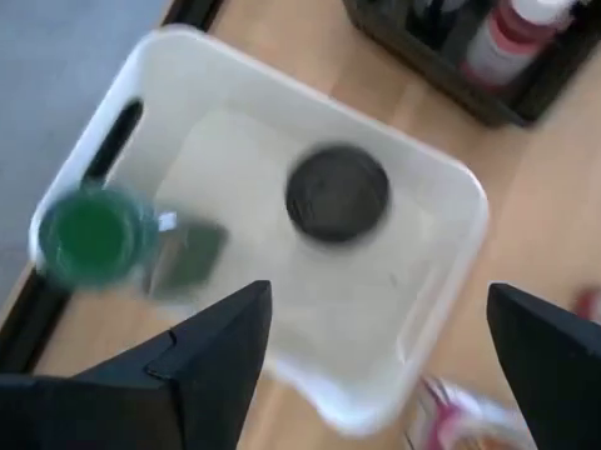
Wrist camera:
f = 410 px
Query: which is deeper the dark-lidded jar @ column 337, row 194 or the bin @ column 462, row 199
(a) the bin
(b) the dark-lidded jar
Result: a
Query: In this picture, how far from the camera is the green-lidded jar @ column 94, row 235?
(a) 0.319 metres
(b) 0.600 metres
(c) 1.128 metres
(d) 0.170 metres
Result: d
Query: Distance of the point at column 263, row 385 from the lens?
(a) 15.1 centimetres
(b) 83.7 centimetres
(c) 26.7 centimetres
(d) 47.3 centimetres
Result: c
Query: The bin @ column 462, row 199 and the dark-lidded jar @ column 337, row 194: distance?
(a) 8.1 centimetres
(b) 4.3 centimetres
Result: a
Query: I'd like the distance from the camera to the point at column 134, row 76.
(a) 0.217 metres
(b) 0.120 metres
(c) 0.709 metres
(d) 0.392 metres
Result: a
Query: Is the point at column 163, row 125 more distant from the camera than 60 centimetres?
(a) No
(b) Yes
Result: a
